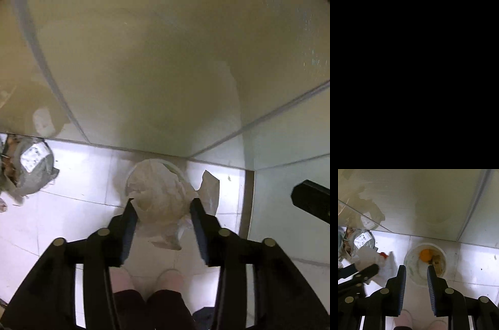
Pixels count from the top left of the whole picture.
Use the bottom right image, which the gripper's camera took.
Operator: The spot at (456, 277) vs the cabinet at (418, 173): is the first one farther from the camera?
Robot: Yes.
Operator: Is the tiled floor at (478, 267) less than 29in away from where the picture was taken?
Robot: Yes.
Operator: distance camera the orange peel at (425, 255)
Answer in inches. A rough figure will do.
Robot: 22in.
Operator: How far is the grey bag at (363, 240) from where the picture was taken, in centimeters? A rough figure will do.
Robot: 68cm.
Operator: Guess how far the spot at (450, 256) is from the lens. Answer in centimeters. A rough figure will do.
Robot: 60cm.
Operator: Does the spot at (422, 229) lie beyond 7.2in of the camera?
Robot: Yes.
